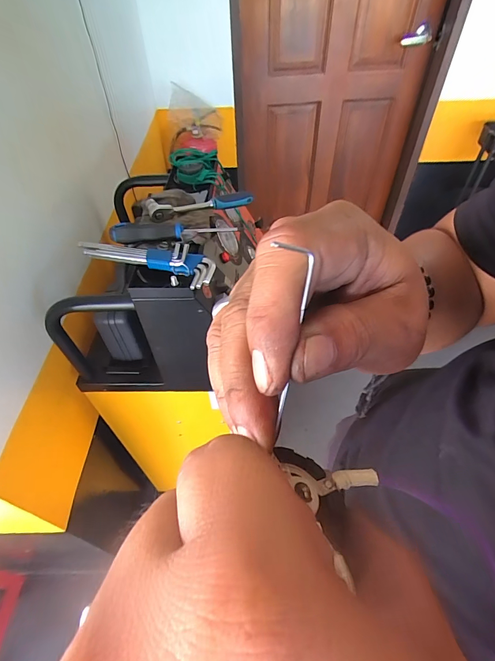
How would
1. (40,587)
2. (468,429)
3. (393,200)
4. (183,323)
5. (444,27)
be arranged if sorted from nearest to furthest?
1. (468,429)
2. (183,323)
3. (40,587)
4. (444,27)
5. (393,200)

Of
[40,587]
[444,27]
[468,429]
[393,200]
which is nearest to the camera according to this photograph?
[468,429]

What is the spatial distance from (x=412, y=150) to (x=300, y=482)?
1836 millimetres

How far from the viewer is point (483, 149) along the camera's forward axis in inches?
53.31

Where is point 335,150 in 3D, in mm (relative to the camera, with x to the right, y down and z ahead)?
(415, -849, 1623)

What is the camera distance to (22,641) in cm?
96.7

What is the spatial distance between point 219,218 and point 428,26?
1.344 metres

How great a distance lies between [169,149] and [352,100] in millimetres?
777

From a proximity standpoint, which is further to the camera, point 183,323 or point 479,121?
point 479,121

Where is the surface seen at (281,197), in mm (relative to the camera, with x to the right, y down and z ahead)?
(174, -673, 1741)

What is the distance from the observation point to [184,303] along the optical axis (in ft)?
1.607

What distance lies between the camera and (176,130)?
4.411 ft

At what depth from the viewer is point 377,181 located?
179.6cm

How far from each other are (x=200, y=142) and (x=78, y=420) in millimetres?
1123

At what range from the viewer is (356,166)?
1705mm

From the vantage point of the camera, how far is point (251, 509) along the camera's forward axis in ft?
0.207

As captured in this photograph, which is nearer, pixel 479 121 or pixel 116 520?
pixel 116 520

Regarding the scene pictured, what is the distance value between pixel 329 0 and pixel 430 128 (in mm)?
623

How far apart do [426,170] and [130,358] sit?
5.049 ft

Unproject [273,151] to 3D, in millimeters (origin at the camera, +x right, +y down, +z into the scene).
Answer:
(116, -807, 1553)

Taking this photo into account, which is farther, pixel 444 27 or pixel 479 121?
pixel 479 121

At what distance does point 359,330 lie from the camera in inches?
4.66

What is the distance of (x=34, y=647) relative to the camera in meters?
0.988
